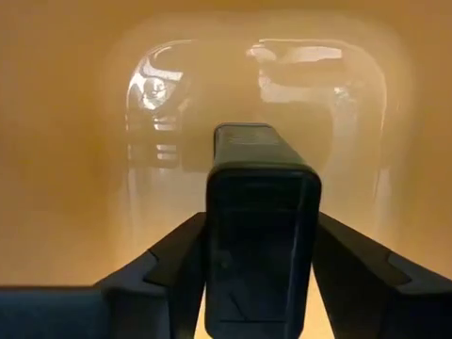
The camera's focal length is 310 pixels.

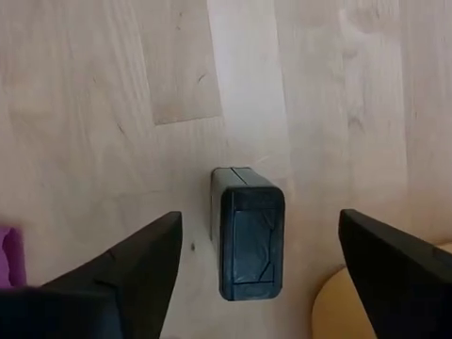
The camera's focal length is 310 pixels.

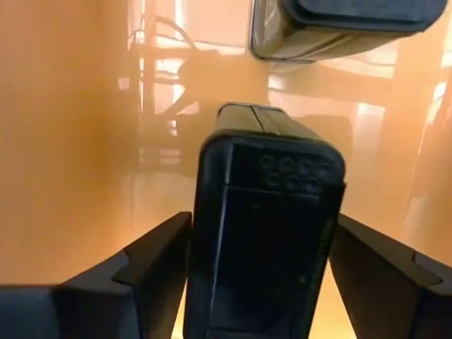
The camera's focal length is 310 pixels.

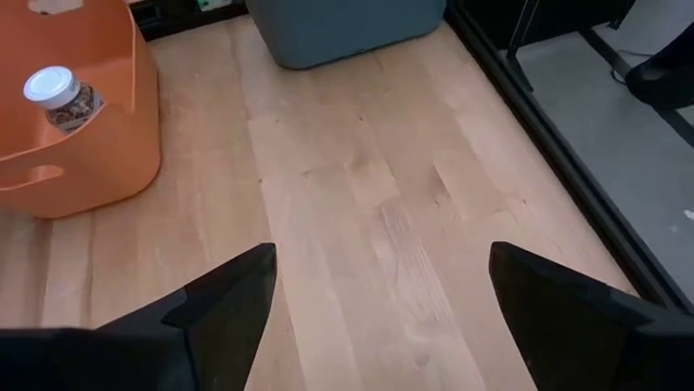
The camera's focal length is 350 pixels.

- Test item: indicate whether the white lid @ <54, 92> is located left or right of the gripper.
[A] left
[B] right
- A
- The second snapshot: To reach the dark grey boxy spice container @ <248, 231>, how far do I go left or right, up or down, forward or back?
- 0.00 m left, 0.02 m down, 0.02 m forward.
